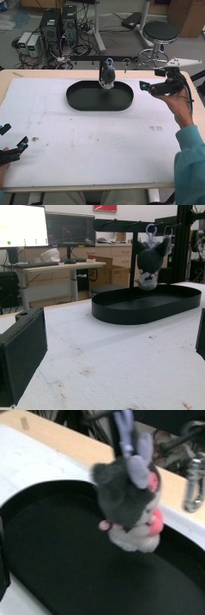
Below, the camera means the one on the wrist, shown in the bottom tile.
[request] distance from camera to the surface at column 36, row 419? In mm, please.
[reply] 687
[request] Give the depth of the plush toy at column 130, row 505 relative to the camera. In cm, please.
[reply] 25.1
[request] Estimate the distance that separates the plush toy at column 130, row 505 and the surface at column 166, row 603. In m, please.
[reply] 0.118
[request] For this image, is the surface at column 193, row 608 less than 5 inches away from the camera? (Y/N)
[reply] N
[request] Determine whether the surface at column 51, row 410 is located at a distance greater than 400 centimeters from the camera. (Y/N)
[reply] N
